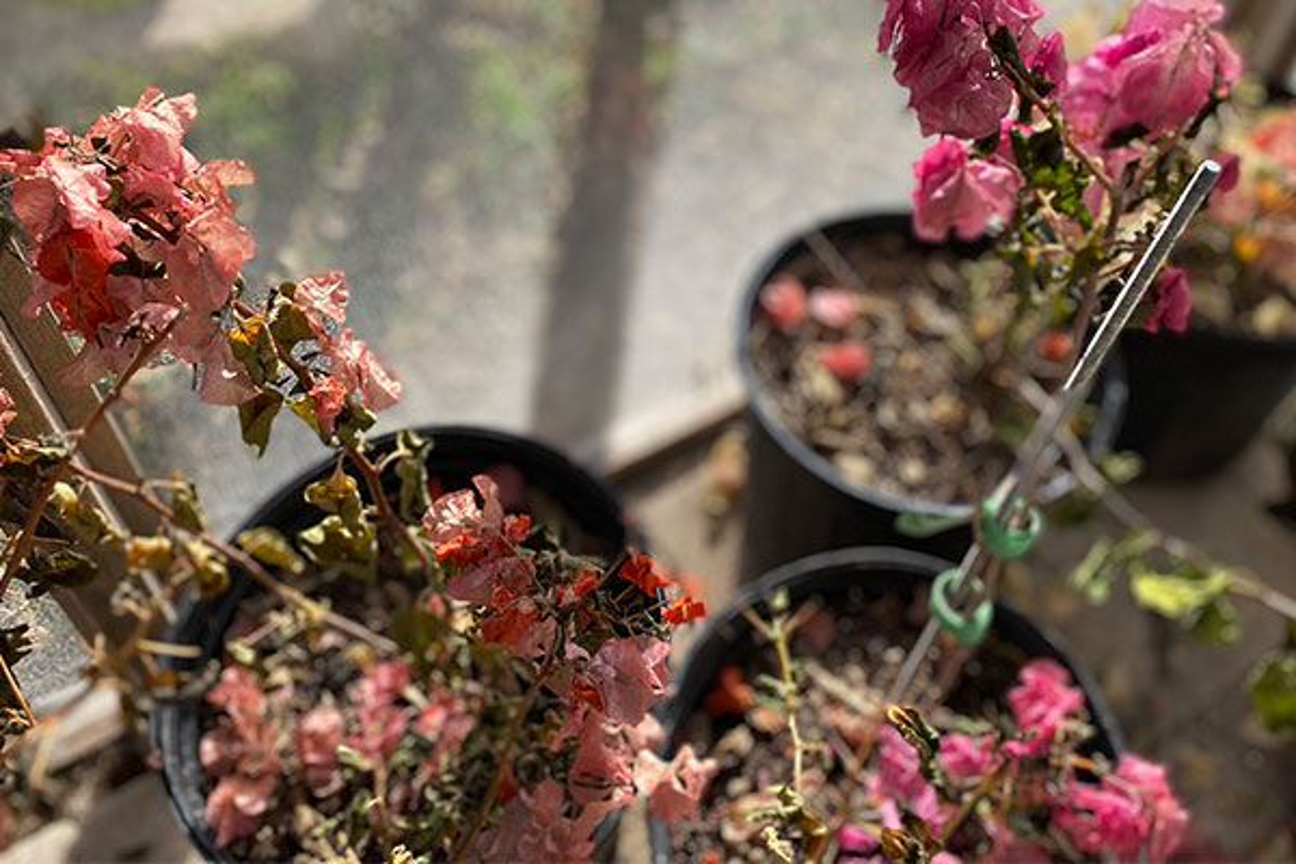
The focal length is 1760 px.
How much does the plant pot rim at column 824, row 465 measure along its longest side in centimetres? 27.1
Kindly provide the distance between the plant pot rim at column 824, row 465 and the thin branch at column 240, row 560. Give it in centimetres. 44.9
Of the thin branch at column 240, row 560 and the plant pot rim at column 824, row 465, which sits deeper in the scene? plant pot rim
